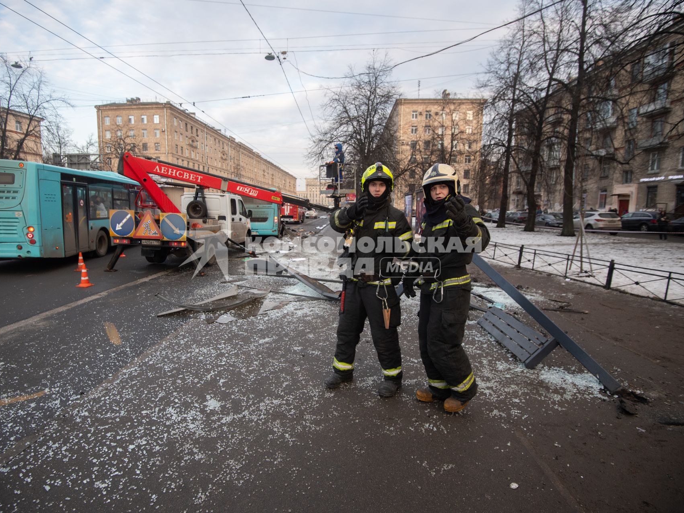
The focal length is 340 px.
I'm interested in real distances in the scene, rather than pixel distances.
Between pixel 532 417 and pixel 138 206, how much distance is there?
12.4 metres

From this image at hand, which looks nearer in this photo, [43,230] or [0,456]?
[0,456]

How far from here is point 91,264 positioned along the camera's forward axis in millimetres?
10078

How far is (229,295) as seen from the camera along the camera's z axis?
6661mm

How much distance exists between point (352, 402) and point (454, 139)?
38109mm

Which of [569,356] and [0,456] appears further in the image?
[569,356]

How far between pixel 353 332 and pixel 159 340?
9.53 ft

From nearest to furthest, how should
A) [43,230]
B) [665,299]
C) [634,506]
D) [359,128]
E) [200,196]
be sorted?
[634,506] → [665,299] → [43,230] → [200,196] → [359,128]

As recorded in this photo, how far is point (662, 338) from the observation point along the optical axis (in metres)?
5.18

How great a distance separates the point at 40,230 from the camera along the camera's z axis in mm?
8401

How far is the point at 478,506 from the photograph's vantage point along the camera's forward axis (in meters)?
2.09

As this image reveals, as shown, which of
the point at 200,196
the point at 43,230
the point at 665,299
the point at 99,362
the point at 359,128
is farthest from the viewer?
the point at 359,128

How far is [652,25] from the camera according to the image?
823 centimetres

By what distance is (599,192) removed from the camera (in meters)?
40.3

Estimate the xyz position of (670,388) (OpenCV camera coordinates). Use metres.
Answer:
(3.40, 1.37, 3.66)

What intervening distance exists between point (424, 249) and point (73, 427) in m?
3.31

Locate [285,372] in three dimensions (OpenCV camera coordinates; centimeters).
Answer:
(-64, 129, 374)

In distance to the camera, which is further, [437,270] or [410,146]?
[410,146]

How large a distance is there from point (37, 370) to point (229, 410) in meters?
2.38

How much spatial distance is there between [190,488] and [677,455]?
350 centimetres

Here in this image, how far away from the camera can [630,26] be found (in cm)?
836

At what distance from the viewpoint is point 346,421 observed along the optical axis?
9.48ft

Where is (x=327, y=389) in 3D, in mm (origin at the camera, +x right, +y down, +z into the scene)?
(-148, 1341, 3415)
